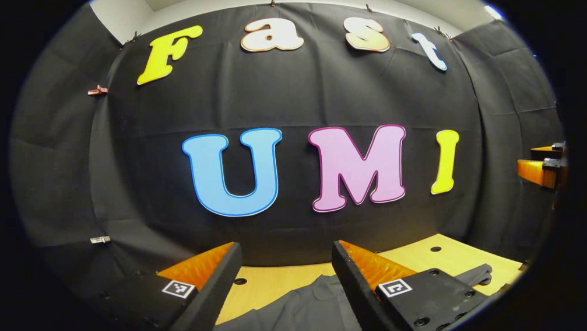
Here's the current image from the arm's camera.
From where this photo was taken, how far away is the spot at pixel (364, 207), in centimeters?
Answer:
60.7 centimeters
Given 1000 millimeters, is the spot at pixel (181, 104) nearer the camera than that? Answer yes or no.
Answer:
yes
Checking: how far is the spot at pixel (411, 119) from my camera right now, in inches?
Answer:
22.4 inches
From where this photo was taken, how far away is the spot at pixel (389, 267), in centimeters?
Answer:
8.8 centimeters
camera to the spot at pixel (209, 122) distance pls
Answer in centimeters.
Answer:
54.5 centimeters
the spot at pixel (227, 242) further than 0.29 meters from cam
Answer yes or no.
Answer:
yes
